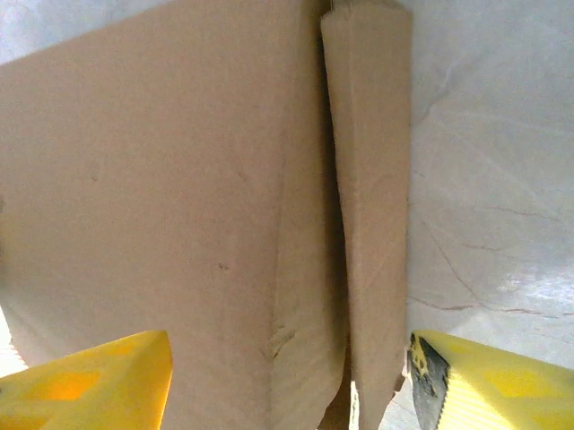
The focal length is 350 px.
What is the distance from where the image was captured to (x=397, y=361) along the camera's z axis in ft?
0.56

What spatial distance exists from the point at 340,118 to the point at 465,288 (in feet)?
0.31

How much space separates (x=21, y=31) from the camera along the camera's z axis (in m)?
0.29

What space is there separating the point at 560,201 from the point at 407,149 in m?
0.05

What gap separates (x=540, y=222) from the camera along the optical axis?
0.12 meters

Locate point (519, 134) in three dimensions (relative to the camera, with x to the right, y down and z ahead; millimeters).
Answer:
(76, -26, 112)

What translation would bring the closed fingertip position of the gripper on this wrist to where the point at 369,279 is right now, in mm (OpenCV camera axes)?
(29, -13, 30)

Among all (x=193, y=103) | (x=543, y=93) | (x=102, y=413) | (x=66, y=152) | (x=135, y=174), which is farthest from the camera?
(x=66, y=152)

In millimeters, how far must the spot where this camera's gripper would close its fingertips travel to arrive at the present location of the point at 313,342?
45

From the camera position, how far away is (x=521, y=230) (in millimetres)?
123

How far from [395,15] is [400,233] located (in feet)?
0.26

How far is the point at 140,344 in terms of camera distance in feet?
0.27

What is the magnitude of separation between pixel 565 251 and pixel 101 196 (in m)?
0.20

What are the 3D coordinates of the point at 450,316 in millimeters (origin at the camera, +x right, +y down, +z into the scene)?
(74, 44, 153)

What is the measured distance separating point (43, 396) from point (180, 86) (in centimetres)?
10.4

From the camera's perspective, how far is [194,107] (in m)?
0.13

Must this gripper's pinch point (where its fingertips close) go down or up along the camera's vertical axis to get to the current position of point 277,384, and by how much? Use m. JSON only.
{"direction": "down", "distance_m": 0.030}

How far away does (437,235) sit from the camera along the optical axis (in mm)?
143

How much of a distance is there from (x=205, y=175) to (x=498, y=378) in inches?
4.21

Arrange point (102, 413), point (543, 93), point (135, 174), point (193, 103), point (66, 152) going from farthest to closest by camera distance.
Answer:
point (66, 152) > point (135, 174) > point (193, 103) > point (543, 93) > point (102, 413)

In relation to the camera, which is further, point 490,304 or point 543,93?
point 490,304

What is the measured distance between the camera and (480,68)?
4.39 inches

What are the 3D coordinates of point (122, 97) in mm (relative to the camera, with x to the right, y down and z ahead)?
(-71, -52, 154)

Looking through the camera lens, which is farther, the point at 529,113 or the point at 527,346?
the point at 527,346

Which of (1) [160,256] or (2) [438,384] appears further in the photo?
(1) [160,256]

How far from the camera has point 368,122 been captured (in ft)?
0.34

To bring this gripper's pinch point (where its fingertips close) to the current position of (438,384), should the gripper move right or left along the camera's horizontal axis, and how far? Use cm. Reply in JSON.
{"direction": "right", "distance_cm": 3.3}
